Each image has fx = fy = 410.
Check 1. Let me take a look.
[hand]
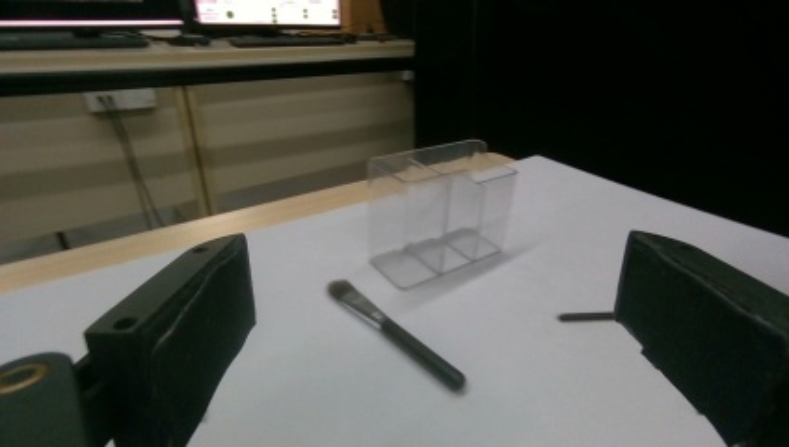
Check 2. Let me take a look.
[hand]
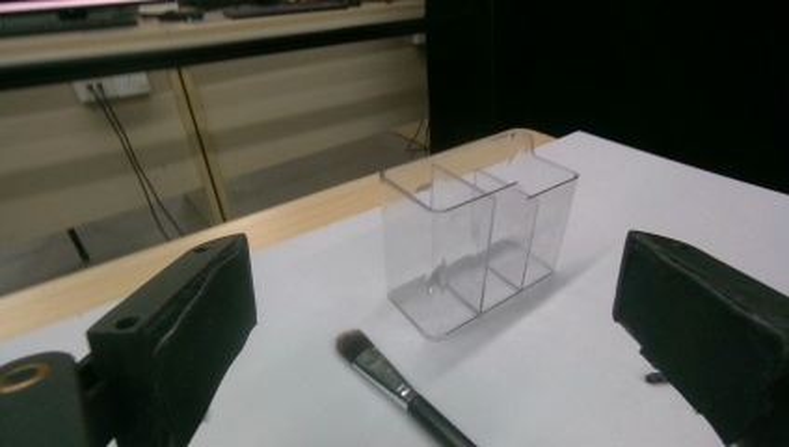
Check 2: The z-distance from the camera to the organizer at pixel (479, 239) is 240 millimetres.
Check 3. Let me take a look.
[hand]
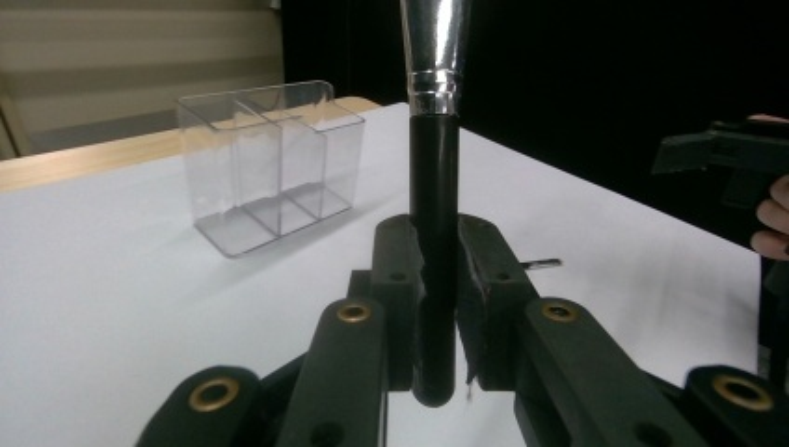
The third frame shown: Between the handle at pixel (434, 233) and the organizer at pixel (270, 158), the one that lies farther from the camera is the organizer.
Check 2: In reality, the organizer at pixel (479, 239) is 134 millimetres wide.
